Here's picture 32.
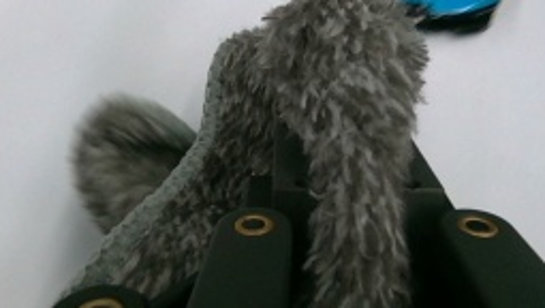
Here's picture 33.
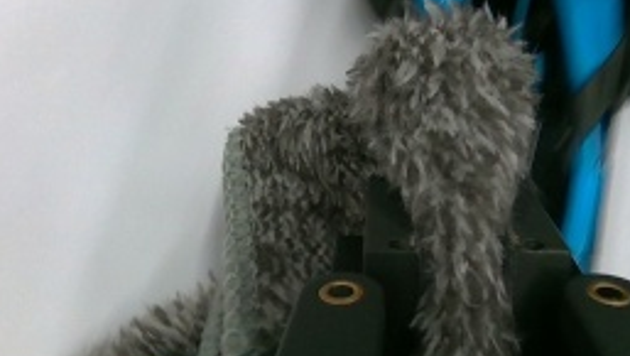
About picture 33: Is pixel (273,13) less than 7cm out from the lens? No.
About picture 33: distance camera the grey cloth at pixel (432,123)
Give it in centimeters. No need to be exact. Roughly 8cm.
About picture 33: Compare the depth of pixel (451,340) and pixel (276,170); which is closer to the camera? Looks like pixel (451,340).
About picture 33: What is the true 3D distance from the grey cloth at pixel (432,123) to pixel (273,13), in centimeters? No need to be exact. That's roughly 10cm.
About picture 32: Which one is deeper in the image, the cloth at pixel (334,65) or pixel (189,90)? Pixel (189,90) is further away.
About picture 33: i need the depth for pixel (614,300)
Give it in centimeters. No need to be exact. I'd say 7cm.
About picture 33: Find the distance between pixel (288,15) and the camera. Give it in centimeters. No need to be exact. Looks like 17cm.
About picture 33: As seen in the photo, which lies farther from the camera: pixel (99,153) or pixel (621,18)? Pixel (99,153) is further.
